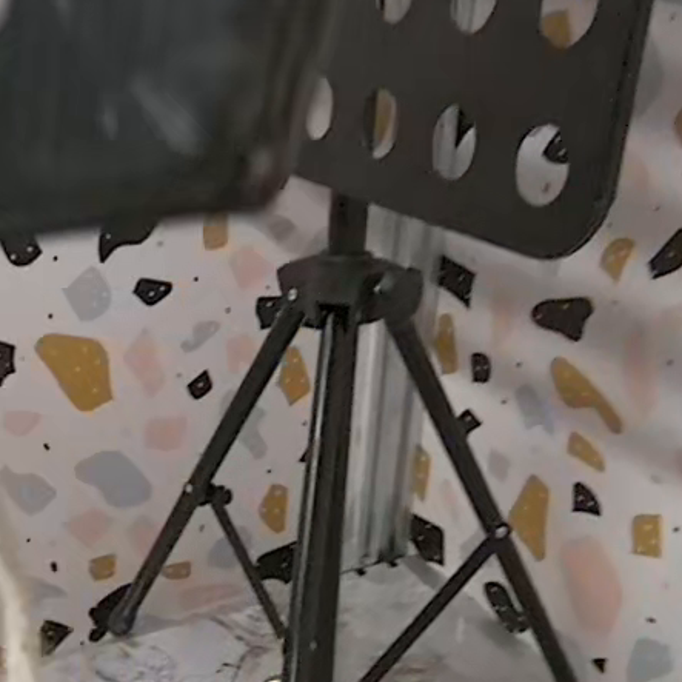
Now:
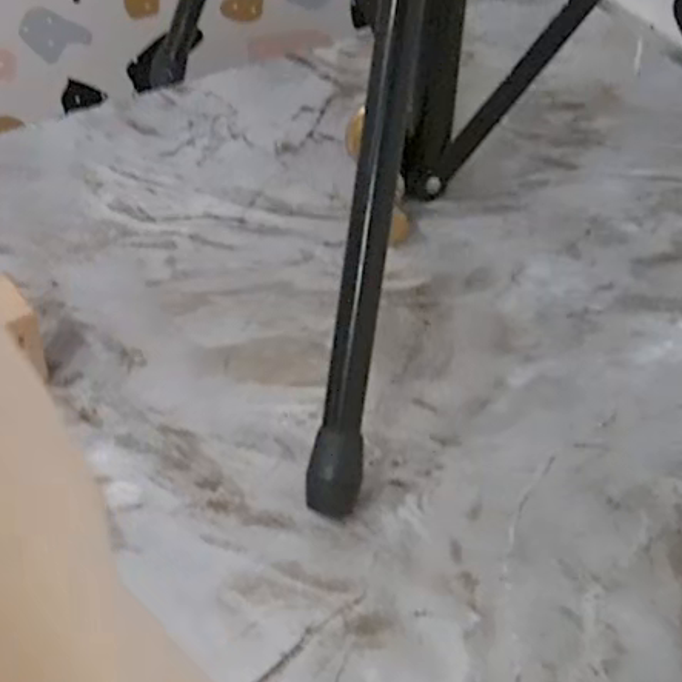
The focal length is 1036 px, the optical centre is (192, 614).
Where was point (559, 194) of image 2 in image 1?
out of view
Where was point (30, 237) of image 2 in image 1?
out of view
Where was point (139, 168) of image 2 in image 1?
out of view
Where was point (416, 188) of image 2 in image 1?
out of view
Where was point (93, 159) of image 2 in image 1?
out of view
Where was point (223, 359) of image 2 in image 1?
out of view
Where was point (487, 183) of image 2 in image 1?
out of view
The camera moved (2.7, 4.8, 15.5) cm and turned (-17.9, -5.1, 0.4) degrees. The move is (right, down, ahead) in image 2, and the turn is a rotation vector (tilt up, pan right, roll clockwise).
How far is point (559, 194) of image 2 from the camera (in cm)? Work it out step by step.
Match in image 1: out of view, so can't triangulate
Depth ≈ 44.7 cm
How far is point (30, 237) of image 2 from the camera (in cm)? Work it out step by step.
Match in image 1: out of view, so can't triangulate
Depth ≈ 45.7 cm
